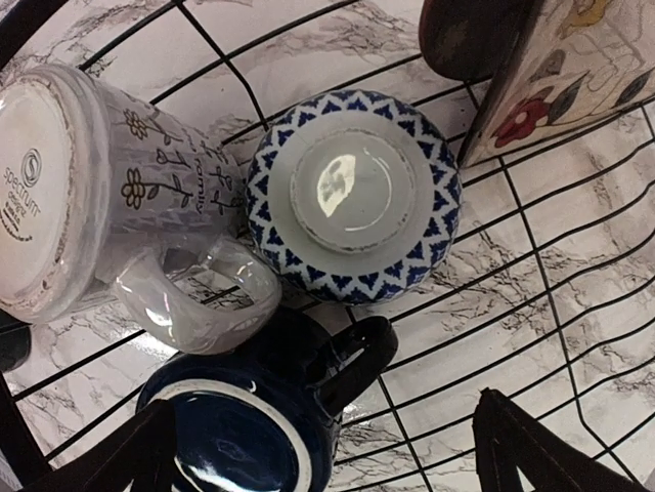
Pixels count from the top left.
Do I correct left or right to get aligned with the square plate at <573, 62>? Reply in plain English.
To line up with the square plate at <573, 62>, the gripper must shift right.
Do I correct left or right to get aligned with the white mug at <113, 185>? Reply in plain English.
To line up with the white mug at <113, 185>, the gripper must shift left.
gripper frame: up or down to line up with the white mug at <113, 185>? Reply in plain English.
In gripper coordinates, the vertical direction toward the white mug at <113, 185> is up.
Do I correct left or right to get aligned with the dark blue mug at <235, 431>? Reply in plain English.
To line up with the dark blue mug at <235, 431>, the gripper must shift left.
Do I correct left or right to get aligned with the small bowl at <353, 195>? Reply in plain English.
To line up with the small bowl at <353, 195>, the gripper must shift right.
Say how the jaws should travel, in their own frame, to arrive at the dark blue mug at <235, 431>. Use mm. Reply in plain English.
In the end effector's frame, the offset from the fingertips to the dark blue mug at <235, 431> is 31 millimetres left, 23 millimetres down and 11 millimetres forward.
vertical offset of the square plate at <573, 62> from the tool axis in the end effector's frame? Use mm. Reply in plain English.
For the arm to point straight at the square plate at <573, 62>, its up/down shift in the gripper frame is 108 millimetres up.
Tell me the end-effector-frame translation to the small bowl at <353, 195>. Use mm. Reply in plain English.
In the end effector's own frame, reaching the small bowl at <353, 195> takes a move of 13 millimetres right, 46 millimetres up and 66 millimetres forward.
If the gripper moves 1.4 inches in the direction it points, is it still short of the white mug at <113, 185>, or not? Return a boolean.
False
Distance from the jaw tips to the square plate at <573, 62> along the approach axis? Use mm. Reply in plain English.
Depth-wise, along the approach, the square plate at <573, 62> lies in front of the fingers by 65 millimetres.
